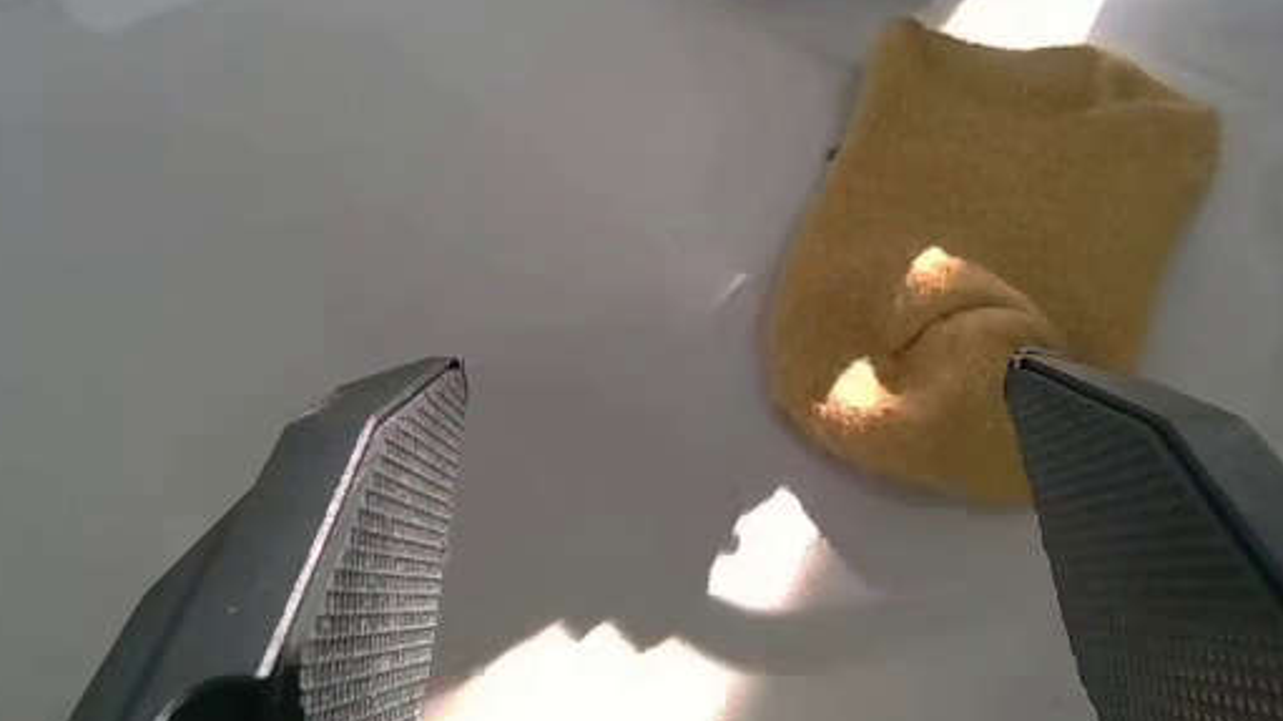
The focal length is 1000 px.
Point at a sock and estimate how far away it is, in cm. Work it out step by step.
Position in the image: (1005, 202)
Edges: (821, 192), (1143, 327)
Apparent size = sqrt((1143 - 821)**2 + (327 - 192)**2) = 349 px
Actual size ~ 7.1 cm
Distance from the camera = focal length * actual size / apparent size = 1000 * 7.1 / 349 = 20.3 cm
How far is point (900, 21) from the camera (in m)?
0.269
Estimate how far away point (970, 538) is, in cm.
16.1
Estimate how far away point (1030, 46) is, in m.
0.289
